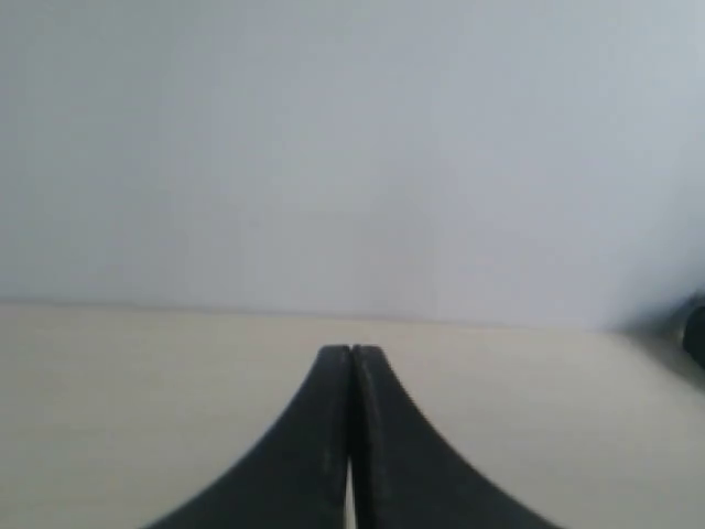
Query: distance from camera to the spot at (514,454)? Answer in cm. Just the number.
Result: 55.2
Query: distance camera the table at pixel (132,418)
Answer in cm. Just the number.
Result: 50.5
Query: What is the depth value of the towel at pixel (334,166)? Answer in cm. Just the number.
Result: Not visible.
